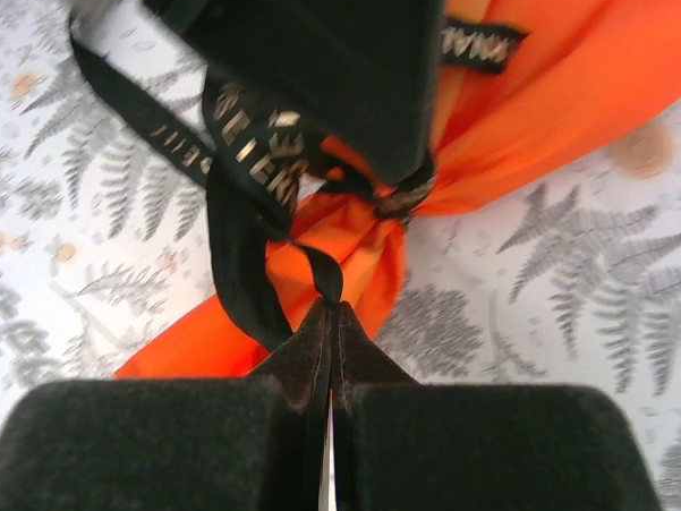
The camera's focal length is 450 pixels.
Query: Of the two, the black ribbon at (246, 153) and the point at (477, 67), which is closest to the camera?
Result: The black ribbon at (246, 153).
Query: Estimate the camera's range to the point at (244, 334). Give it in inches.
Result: 6.9 in.
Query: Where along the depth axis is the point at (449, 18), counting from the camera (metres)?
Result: 0.206 m.
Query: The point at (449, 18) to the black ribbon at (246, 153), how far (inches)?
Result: 4.8 in.
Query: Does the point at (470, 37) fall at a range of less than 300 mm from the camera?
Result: Yes.
